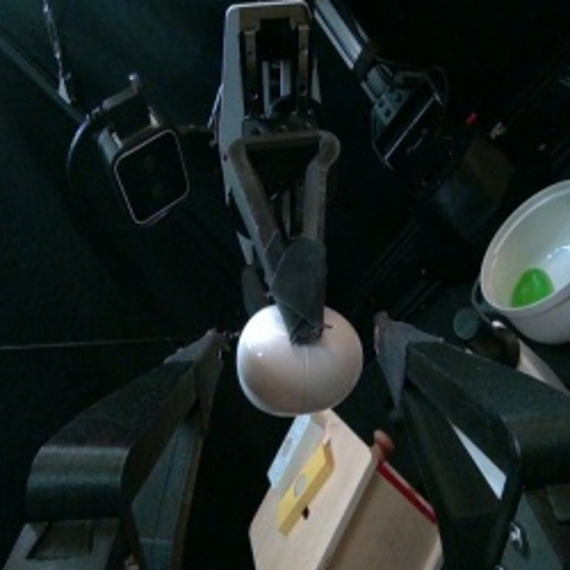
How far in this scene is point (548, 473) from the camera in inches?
2.77

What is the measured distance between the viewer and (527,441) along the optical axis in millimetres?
71

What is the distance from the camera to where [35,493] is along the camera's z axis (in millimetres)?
68

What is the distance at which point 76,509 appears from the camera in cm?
6.8

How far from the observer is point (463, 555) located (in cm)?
9.7

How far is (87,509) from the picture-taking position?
0.068m

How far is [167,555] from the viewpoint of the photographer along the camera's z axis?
0.097 metres

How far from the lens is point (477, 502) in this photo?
10.1 centimetres
